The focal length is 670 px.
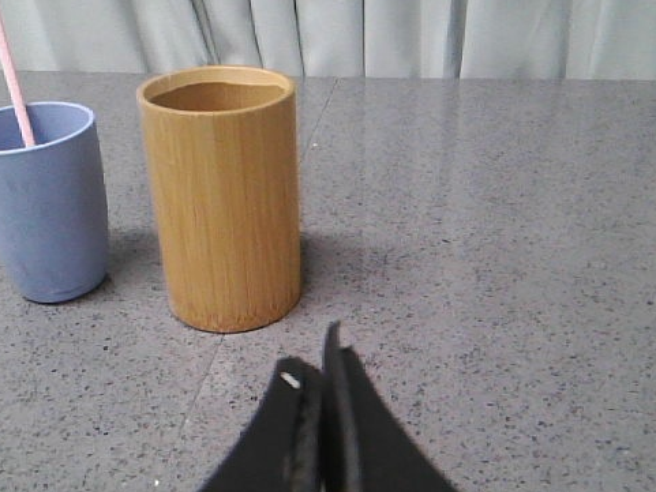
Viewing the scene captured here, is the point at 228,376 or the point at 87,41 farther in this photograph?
the point at 87,41

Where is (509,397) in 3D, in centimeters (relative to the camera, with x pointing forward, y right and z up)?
(33.4, 8.8, -7.3)

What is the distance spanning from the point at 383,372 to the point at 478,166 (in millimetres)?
266

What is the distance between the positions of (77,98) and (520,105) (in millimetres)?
477

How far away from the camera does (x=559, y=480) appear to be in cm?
29.2

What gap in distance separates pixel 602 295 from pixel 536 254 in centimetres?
5.3

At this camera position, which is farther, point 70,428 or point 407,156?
point 407,156

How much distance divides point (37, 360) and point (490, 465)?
239mm

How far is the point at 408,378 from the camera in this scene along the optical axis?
13.63 inches

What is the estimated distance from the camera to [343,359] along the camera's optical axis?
0.113 metres

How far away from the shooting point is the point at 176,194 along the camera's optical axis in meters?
0.338

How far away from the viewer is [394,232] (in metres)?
0.471

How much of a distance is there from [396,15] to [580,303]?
45.2 cm

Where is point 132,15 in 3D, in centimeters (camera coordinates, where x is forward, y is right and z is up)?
(79.3, -23.4, 27.6)

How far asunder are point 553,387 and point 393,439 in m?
0.276

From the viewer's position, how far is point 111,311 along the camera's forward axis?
0.400 m

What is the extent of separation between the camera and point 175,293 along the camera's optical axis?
0.380 m

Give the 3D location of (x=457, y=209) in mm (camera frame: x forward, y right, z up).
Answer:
(498, 95, 27)

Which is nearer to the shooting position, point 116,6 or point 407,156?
point 407,156

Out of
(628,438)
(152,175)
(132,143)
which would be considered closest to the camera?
(628,438)

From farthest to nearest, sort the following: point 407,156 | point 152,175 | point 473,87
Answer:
point 473,87, point 407,156, point 152,175

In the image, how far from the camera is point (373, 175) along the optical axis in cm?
55.2

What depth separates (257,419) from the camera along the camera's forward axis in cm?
9.2
